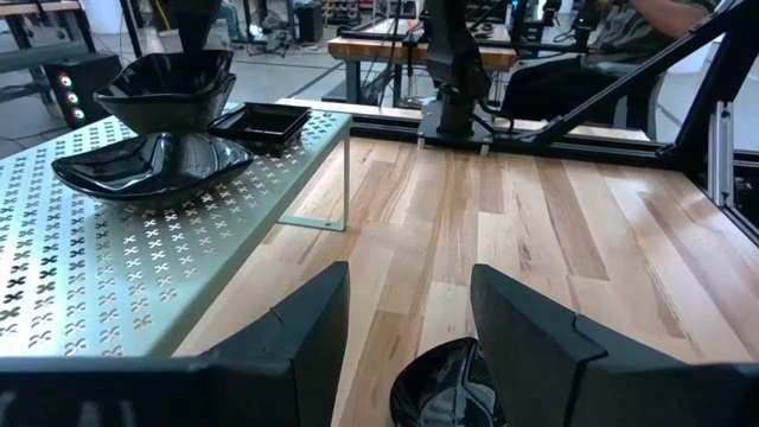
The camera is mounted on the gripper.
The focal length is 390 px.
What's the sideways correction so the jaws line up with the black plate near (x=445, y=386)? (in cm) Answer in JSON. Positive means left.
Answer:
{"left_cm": -3.5}
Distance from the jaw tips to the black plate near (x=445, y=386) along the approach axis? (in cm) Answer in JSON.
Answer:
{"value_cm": 12.0}
